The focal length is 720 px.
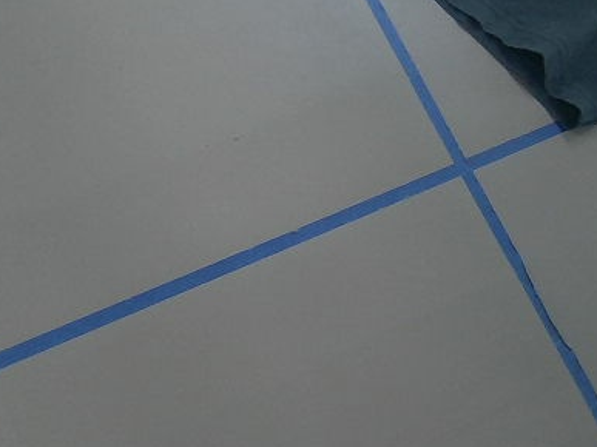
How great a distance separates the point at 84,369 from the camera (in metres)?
0.434

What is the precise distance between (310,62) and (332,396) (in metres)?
0.237

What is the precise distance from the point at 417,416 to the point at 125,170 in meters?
0.248

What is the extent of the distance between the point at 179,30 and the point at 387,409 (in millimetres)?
298

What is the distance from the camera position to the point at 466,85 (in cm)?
53.7

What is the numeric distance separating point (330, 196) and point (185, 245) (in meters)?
0.104

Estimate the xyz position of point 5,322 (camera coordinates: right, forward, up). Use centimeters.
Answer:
(-17.7, 43.4, -6.0)

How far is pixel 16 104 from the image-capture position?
1.557 ft

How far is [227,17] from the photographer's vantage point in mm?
520

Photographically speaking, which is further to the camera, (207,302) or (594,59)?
(594,59)

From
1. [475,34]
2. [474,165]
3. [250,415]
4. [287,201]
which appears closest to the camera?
[250,415]

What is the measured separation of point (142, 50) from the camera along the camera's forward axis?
501 millimetres

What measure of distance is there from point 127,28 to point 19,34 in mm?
72

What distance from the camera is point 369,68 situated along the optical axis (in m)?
0.528

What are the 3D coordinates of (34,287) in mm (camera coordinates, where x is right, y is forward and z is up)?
(-162, 443, -39)

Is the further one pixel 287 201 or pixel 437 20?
pixel 437 20

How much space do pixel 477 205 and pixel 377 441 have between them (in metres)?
0.178

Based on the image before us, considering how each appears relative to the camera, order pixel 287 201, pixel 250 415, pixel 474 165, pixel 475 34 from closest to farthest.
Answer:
pixel 250 415, pixel 287 201, pixel 474 165, pixel 475 34

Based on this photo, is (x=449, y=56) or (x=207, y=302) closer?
(x=207, y=302)

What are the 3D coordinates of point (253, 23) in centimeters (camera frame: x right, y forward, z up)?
(-3.3, 52.2, 14.6)

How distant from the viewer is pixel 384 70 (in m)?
0.529

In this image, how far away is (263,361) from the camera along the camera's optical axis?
453 mm

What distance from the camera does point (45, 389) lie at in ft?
1.403
